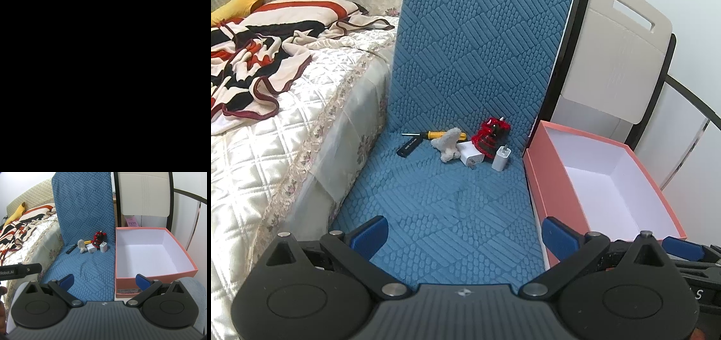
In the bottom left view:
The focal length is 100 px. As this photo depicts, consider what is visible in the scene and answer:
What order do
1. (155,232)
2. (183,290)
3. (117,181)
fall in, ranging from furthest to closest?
(155,232) → (117,181) → (183,290)

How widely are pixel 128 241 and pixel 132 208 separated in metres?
0.18

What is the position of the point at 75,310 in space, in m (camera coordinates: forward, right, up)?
(0.051, -0.019, -0.035)

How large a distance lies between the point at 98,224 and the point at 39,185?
50.27 inches

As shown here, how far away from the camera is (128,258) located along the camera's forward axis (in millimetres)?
461

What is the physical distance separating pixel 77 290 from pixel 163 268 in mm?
401

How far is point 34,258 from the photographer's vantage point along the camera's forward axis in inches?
13.84

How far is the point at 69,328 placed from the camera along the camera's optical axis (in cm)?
3.6

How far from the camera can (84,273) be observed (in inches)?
16.21

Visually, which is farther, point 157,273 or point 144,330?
point 157,273

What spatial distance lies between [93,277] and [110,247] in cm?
19.1

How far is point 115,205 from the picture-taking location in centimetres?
44.5

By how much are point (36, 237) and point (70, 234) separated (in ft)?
0.70

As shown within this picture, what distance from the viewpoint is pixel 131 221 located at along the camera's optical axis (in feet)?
3.86

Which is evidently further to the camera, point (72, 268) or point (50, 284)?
point (72, 268)

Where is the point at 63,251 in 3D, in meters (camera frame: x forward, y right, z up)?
(0.549, -0.257, 0.019)

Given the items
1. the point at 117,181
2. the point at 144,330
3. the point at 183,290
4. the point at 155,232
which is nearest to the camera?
the point at 144,330

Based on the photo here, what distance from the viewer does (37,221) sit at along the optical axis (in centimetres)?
58.9

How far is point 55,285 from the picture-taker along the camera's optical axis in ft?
0.25

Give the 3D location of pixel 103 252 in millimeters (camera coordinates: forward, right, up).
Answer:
(510, -12, 14)

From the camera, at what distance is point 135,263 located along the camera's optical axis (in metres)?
0.44

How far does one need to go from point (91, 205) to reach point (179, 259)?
50.6 centimetres

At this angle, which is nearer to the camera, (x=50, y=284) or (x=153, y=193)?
(x=50, y=284)
